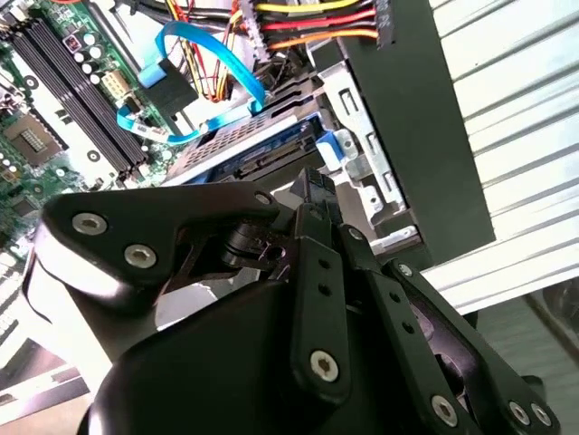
Can you see whether the spot at pixel <201, 360> or the spot at pixel <273, 239> is farther from the camera?

the spot at pixel <273, 239>

I'd like the distance from the camera to the spot at pixel <200, 148>. Report lengths in cm.

24.2 centimeters

I need to know if the spot at pixel <404, 221> is closer than 42 centimeters to the camera.

yes

Please tell me the depth of the spot at pixel <56, 115> as seen from the camera. Report lengths in cm.

31.3 centimeters

